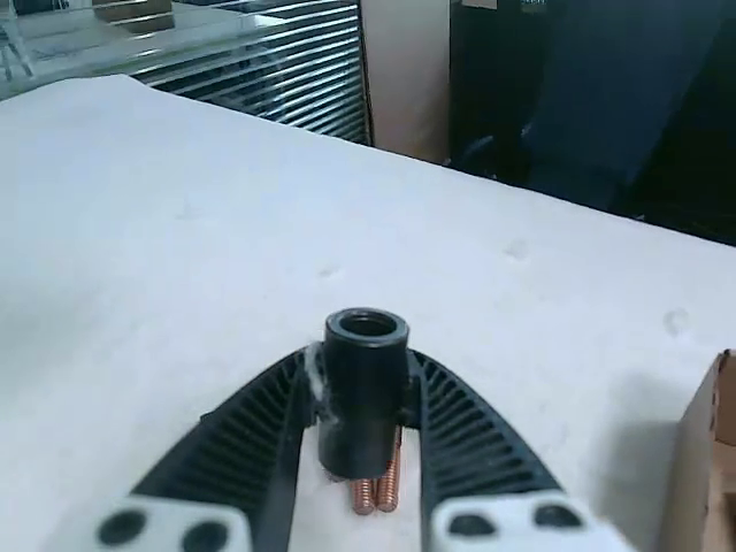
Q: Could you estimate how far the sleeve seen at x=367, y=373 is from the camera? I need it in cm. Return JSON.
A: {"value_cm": 11.4}
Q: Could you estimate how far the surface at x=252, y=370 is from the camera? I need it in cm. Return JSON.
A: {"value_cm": 27.6}
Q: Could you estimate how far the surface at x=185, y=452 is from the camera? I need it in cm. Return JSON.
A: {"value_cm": 9.2}
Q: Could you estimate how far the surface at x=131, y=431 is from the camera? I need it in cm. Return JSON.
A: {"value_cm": 24.4}
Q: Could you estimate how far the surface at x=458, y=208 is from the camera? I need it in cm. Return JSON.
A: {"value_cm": 40.6}
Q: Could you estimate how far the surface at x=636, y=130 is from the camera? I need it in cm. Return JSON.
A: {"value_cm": 58.7}
